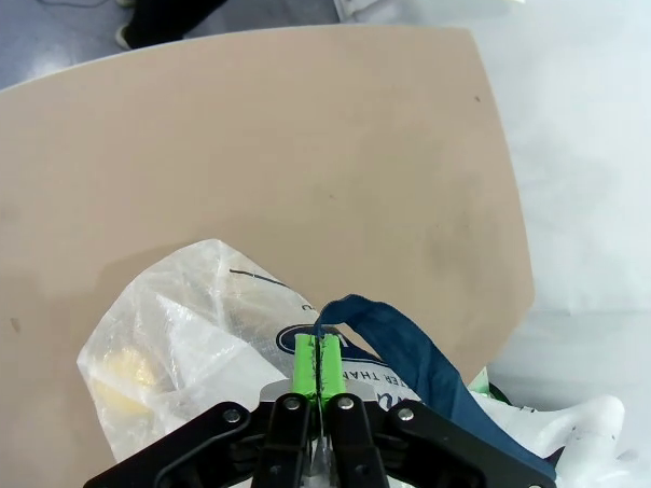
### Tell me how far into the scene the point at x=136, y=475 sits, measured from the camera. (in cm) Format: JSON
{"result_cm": 7.3}

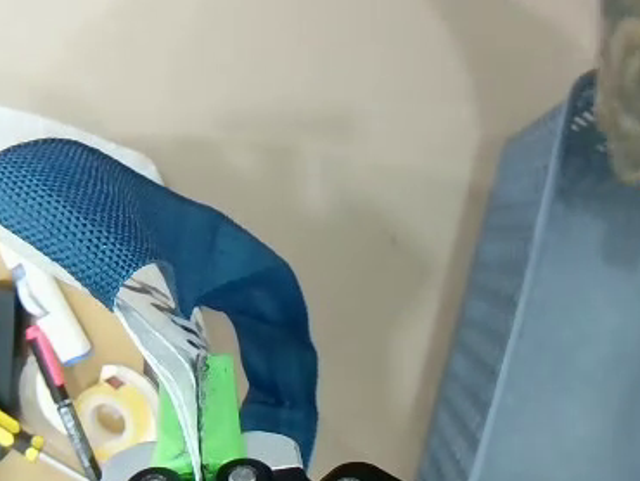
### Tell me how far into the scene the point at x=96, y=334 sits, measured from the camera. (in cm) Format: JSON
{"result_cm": 28.8}

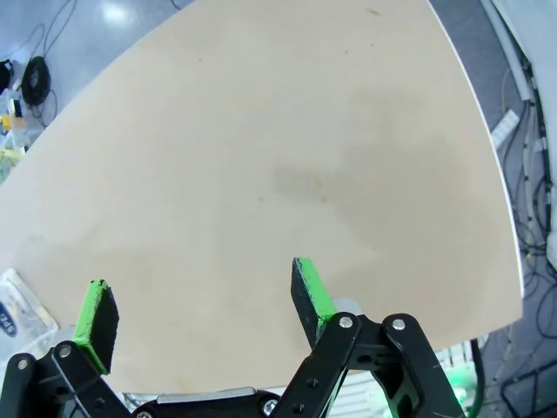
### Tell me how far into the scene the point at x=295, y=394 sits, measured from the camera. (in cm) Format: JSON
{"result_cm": 7.1}

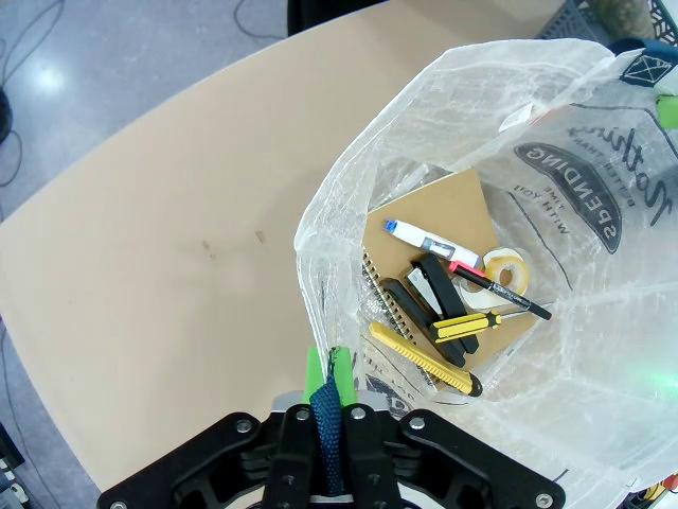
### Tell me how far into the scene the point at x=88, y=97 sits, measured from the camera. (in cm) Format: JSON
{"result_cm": 125.3}

